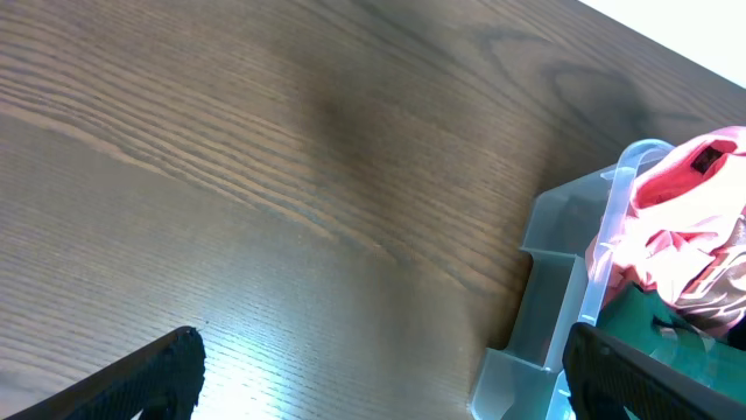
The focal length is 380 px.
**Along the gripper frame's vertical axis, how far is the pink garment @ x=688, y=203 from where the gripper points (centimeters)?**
3.0 down

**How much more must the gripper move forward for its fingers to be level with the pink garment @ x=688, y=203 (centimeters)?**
15.0

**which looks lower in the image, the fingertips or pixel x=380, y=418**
pixel x=380, y=418

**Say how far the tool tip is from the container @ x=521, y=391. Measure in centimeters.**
27.3

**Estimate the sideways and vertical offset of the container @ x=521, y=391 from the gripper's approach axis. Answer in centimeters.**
12.2 right, then 19.9 down

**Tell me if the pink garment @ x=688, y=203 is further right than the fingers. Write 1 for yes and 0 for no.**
1

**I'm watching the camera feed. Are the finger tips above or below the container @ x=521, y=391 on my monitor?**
above

